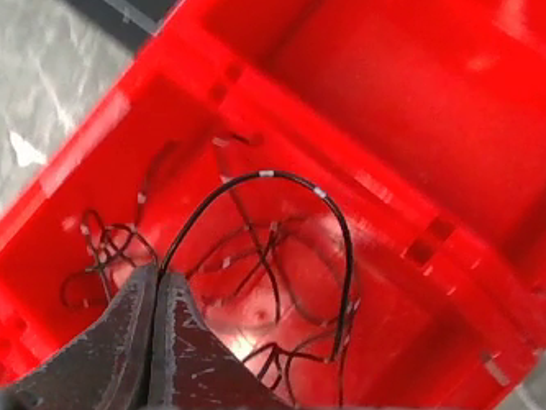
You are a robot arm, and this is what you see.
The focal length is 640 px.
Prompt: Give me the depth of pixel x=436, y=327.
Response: 0.276 meters

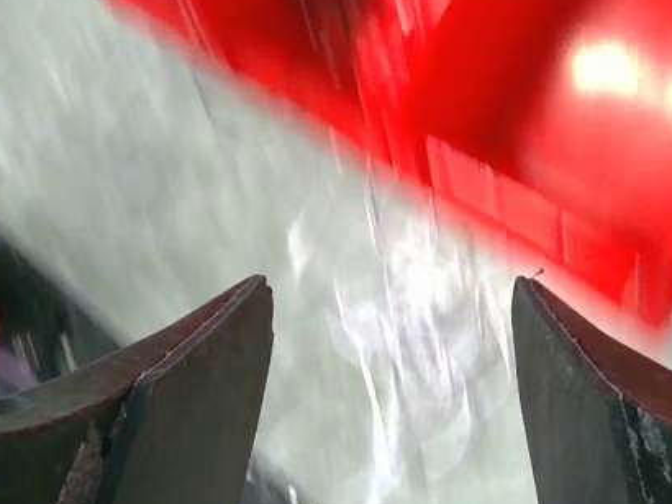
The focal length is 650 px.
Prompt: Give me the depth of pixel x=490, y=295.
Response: 0.278 meters

